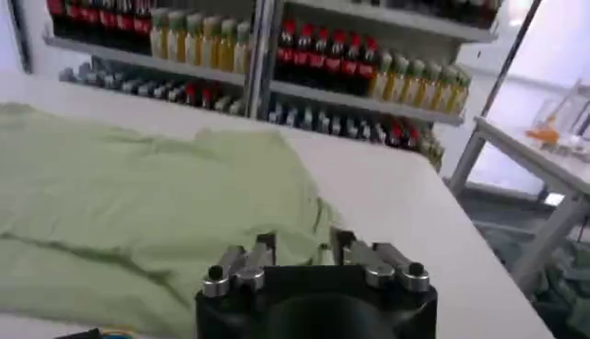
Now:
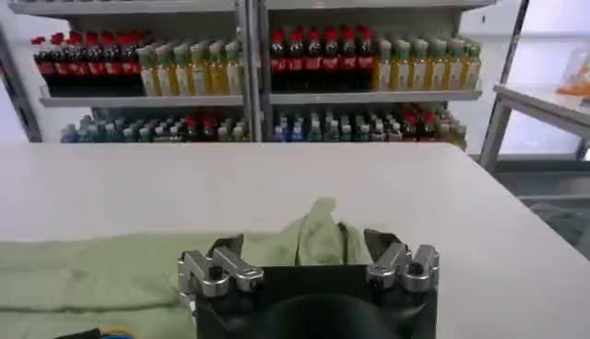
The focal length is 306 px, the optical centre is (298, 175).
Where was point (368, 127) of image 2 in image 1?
[356, 131]
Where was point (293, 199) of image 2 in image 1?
[278, 171]
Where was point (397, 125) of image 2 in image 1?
[383, 135]
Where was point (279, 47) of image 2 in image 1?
[288, 38]
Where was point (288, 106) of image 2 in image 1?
[285, 96]
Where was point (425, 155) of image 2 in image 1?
[398, 160]
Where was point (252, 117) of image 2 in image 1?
[249, 99]
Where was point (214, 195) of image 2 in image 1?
[210, 155]
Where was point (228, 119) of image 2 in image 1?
[226, 96]
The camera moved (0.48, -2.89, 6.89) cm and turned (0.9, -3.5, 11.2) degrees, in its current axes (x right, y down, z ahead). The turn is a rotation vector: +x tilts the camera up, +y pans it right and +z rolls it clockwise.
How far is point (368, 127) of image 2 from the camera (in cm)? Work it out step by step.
Same point in image 1: (356, 131)
Lens distortion: small
With the camera's turn undone = (356, 131) rotated by (-0.9, 3.5, -11.2) degrees = (366, 123)
Disparity in y = 123 - 127 = -4 px, too small to triangulate
Depth by eye ≈ 133.4 cm
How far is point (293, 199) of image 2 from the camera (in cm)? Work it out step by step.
Same point in image 1: (278, 171)
Lens distortion: small
With the camera's turn undone = (278, 171) rotated by (-0.9, 3.5, -11.2) degrees = (297, 178)
Disparity in y = 178 - 199 = -21 px
Pixels from centre = 178 - 175 = 3 px
Depth = (focal length · move down - pixels from centre · move ahead) / disparity = (306 · (-2.89) - 3 · 6.89) / (-21) = (-884.34 - 20.67) / (-21) = -905.01 / (-21) = 43.1 cm
